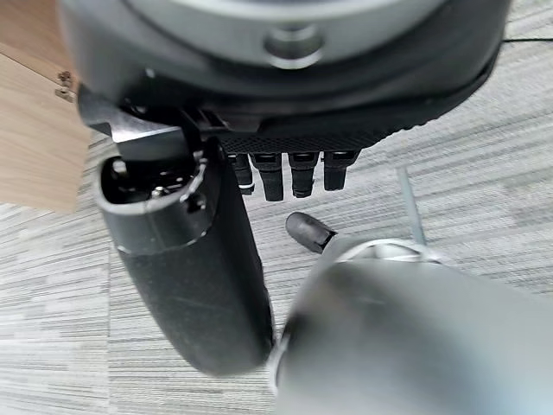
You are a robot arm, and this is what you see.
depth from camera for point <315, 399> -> The depth is 8.3 cm.
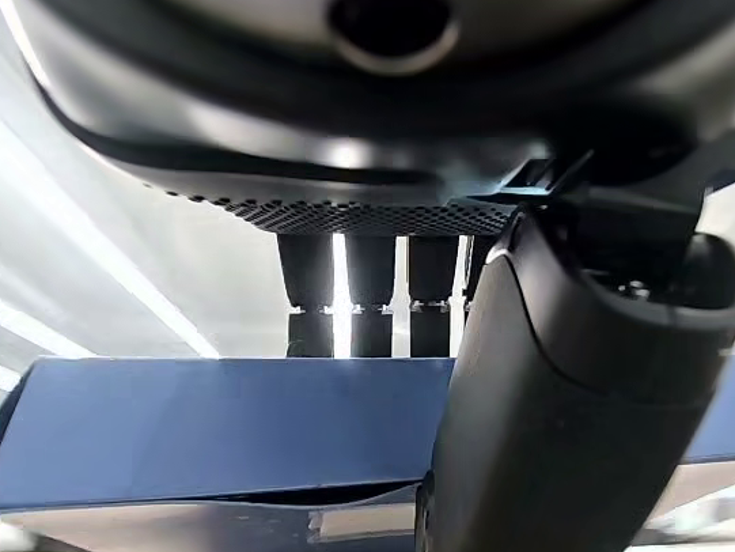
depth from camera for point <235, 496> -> The depth is 9.5 cm.
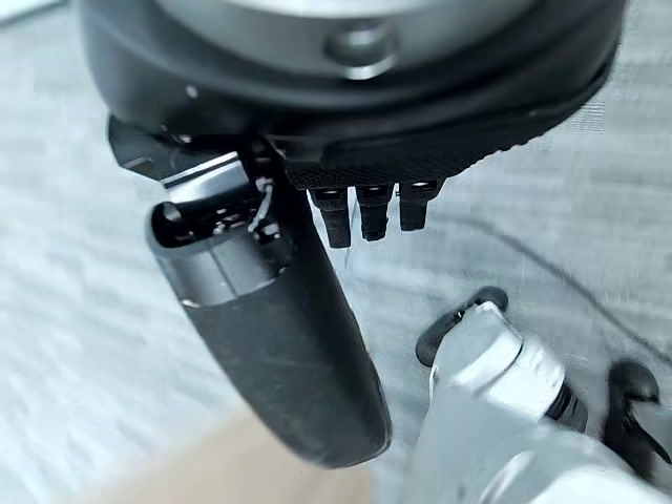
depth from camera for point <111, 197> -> The depth is 80.4 cm.
